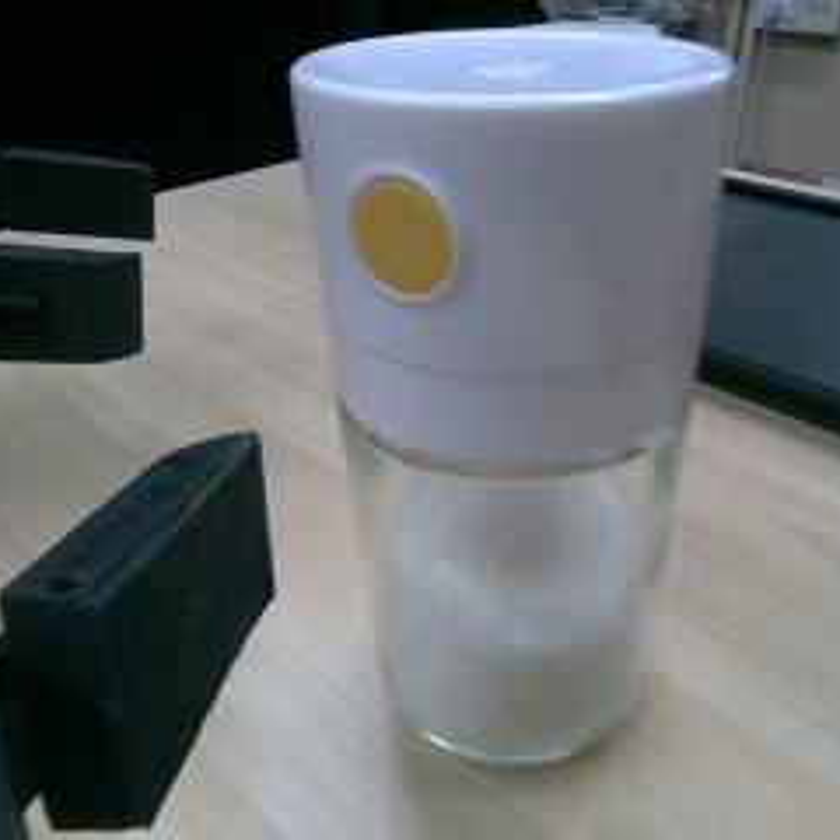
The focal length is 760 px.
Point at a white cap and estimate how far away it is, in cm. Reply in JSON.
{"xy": [512, 148], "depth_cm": 8.3}
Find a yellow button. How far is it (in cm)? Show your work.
Pixel: (400, 225)
Endpoints: (358, 194), (442, 278)
Size in the image = √((442 - 358)² + (278 - 194)²) = 119 px
Actual size ≈ 1.4 cm
Depth = focal length · actual size / size in the image = 760 · 1.4 / 119 = 8.9 cm
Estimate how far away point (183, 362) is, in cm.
29.7
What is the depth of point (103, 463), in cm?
24.2
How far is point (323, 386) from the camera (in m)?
0.282
